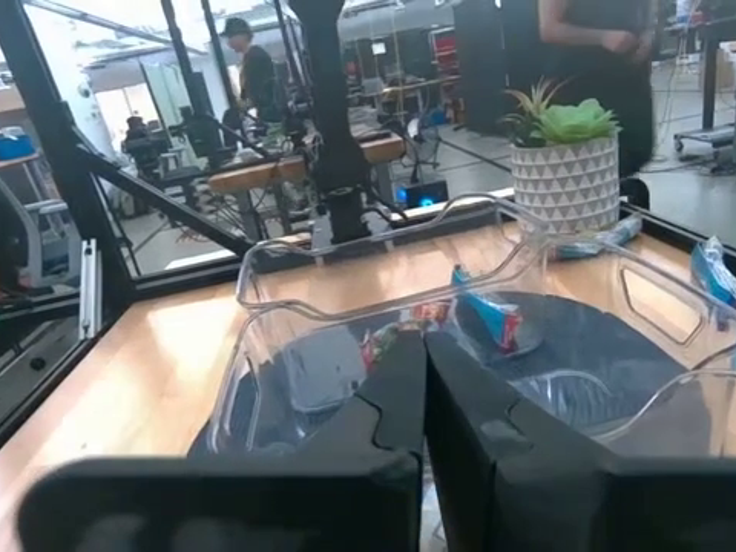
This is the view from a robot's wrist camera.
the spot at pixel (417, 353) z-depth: 0.088 m
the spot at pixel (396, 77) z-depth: 4.078 m
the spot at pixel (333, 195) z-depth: 0.710 m
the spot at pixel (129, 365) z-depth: 0.562 m
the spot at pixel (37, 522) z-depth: 0.038 m
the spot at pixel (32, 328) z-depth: 0.767 m
